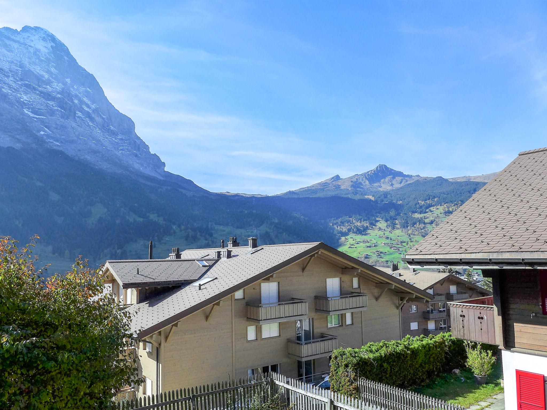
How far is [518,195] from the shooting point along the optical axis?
40.6 feet

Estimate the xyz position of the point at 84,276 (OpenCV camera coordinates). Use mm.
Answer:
(-4521, 1703, 9789)

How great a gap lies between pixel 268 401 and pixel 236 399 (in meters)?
1.30

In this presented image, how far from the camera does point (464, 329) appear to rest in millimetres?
12977

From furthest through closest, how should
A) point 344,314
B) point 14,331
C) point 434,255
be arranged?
point 344,314 > point 434,255 > point 14,331

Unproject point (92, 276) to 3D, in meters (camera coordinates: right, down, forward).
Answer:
(-4.55, 1.79, 10.28)

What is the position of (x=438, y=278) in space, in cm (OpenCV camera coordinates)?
(2037, 899, 5038)

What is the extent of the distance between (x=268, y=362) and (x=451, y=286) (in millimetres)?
35954

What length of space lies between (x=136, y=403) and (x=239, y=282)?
950 centimetres

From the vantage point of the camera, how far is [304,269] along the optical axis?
2611 cm

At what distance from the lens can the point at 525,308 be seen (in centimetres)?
1096

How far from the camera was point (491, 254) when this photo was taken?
1014cm

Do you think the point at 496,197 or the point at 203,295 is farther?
the point at 203,295

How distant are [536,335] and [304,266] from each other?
16.2m

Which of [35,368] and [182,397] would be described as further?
[182,397]

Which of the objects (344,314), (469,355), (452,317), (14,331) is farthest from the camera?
(344,314)

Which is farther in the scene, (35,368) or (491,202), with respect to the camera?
(491,202)

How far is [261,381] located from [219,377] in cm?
574

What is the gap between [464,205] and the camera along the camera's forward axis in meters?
13.7

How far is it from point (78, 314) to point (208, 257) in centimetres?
2877

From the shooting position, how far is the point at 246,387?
54.8ft

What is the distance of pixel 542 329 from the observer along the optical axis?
10547mm

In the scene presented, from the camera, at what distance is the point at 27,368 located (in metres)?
7.64
